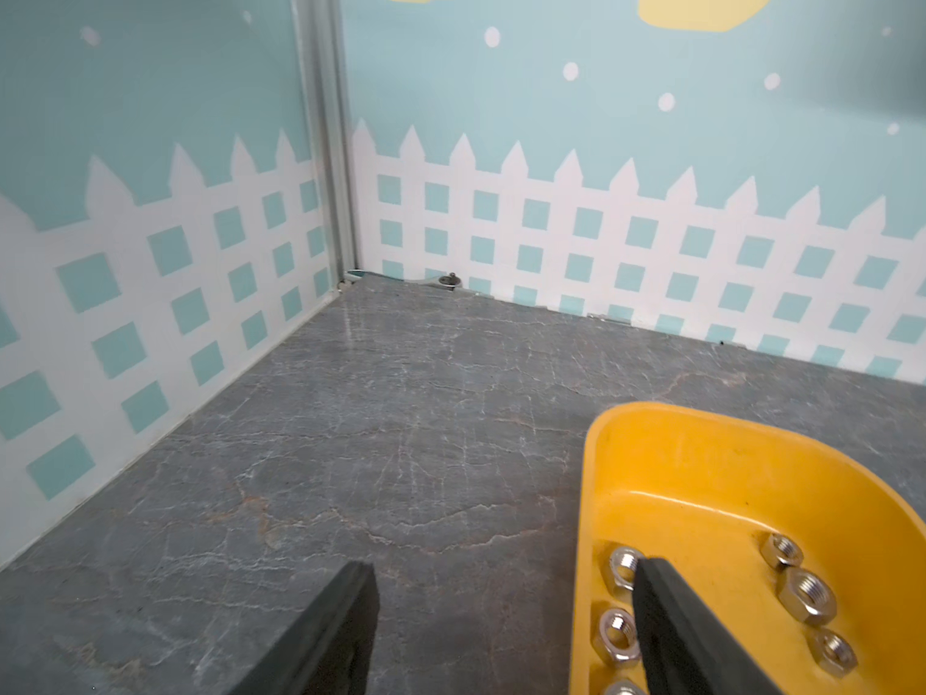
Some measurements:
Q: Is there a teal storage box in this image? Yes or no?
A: no
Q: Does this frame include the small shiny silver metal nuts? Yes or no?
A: yes
